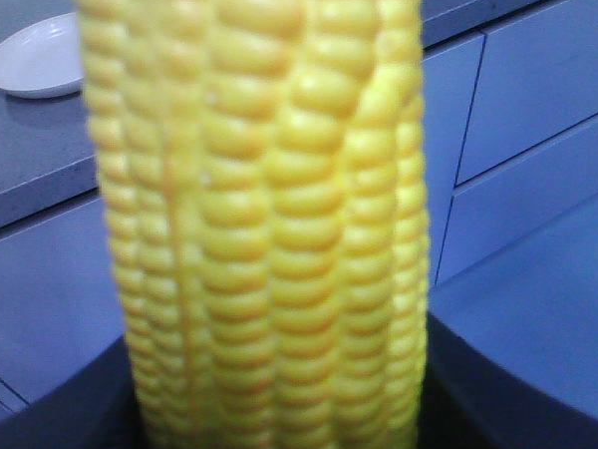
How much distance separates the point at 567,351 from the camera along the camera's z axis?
1.325 m

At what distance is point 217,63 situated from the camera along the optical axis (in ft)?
0.207

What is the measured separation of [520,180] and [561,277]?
0.442 m

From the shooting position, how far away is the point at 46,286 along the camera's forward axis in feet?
2.044

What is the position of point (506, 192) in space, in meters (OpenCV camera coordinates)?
(0.484, -0.077, 1.179)

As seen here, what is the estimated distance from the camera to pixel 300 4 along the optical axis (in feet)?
0.199

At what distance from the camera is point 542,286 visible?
4.731 ft

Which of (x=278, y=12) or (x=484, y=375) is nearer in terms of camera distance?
(x=278, y=12)

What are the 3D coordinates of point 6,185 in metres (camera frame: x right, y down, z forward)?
(-0.319, -0.043, 0.530)

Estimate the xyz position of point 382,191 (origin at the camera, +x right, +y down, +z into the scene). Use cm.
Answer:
(1.2, -0.5, 7.5)

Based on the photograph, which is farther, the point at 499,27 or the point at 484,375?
the point at 499,27

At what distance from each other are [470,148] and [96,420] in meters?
0.956

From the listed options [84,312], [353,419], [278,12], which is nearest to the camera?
[278,12]

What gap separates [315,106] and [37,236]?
22.86 inches

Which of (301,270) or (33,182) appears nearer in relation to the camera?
(301,270)

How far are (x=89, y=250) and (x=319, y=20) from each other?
2.052 feet

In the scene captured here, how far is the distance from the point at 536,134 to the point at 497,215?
246 mm

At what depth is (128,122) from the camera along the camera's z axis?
7.1 cm

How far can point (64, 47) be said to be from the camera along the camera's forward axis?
25.02 inches

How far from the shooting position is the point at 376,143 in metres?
0.072

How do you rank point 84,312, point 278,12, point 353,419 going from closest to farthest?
point 278,12 → point 353,419 → point 84,312

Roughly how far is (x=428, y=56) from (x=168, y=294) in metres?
0.650

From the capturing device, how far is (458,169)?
1.009m
